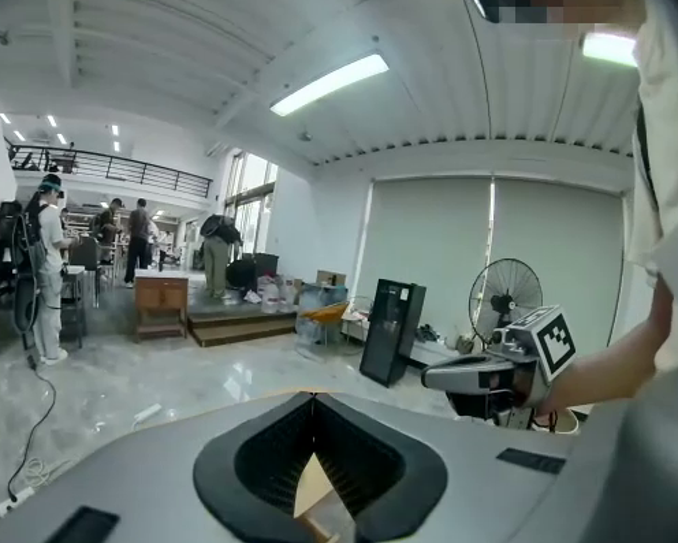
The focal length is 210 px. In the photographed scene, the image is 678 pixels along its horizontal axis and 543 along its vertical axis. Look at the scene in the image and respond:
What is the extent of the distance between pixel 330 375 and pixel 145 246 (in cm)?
371.6

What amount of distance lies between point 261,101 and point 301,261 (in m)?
2.717

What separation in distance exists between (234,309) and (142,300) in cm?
141.9

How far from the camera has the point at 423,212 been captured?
2.799 m

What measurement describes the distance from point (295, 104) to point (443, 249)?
2375 millimetres

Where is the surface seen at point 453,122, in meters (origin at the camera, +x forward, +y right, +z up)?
(1.972, 1.335, 1.700)

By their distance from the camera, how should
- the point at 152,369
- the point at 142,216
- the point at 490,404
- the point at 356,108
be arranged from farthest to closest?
the point at 142,216, the point at 356,108, the point at 152,369, the point at 490,404

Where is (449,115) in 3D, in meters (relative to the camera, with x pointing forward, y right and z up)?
(1.883, 1.245, 1.713)

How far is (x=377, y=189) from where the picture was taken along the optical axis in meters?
3.211

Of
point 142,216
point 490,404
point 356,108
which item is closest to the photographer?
point 490,404

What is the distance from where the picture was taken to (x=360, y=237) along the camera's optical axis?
129.40 inches

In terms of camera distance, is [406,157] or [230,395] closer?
[230,395]

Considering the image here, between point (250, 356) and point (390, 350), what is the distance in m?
1.514

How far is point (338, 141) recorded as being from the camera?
112.16 inches

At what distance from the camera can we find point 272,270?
150.40 inches

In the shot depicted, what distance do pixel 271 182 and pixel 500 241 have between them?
5063mm

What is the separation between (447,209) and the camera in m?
2.610

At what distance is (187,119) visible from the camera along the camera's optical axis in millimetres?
1865

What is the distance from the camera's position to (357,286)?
332.8 cm

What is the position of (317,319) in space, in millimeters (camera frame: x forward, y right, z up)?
(2291, -236, -545)

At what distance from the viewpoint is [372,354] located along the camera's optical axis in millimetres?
2079

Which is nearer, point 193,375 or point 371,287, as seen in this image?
point 193,375

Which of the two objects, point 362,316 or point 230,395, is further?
point 362,316
